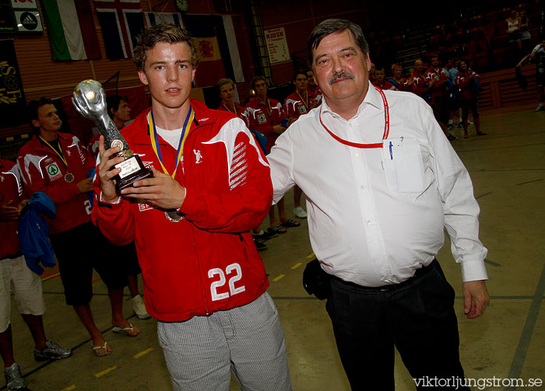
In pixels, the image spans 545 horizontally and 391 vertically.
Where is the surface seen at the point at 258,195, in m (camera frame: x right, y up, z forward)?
(-0.06, 0.00, 1.58)

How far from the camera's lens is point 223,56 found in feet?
53.6

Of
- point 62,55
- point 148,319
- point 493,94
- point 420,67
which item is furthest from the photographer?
point 493,94

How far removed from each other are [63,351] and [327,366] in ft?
7.76

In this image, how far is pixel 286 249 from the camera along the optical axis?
5.02m

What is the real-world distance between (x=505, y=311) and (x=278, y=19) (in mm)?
19353

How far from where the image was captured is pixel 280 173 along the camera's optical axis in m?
1.95

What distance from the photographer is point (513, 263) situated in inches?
137

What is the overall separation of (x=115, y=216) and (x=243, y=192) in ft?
1.57

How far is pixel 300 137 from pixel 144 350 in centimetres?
253

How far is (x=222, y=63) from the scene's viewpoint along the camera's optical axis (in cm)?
1614

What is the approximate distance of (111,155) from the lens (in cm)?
142

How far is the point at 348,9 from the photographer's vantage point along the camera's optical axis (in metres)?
20.6

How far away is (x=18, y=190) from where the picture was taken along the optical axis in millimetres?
3342

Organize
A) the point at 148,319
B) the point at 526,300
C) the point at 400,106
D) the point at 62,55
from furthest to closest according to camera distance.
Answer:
the point at 62,55 → the point at 148,319 → the point at 526,300 → the point at 400,106

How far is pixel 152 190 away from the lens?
1.33 m

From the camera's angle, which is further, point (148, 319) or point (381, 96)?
point (148, 319)

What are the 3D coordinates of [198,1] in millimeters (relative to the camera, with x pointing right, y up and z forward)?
(-2867, 7584, 15914)

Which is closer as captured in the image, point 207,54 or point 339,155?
point 339,155

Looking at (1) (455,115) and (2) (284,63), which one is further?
(2) (284,63)

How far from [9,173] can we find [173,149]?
2404 mm

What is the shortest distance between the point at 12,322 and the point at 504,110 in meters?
13.9

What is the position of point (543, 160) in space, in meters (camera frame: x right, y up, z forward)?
(4.11, 0.53, 6.19)
